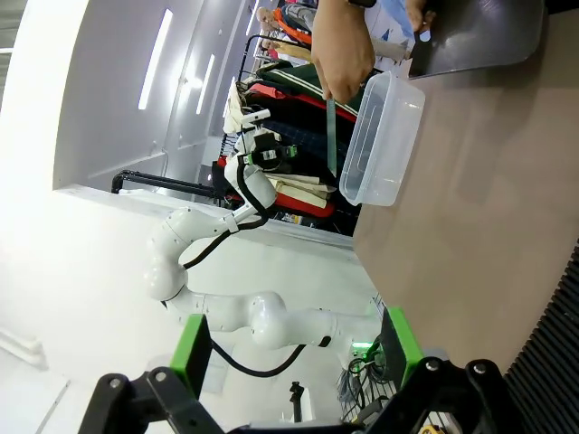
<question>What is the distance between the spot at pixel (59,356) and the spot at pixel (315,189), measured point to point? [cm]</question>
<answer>Around 269.0 cm, point to point.</answer>
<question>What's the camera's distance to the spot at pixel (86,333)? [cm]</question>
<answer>It's about 218.4 cm away.</answer>
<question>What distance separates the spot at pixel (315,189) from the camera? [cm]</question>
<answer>Maybe 204.5 cm.</answer>
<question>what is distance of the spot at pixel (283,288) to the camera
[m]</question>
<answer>2.032 m, roughly.</answer>
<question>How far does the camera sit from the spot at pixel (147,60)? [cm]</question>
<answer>Roughly 272.8 cm.</answer>
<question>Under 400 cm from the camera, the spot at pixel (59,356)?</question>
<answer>Yes.</answer>
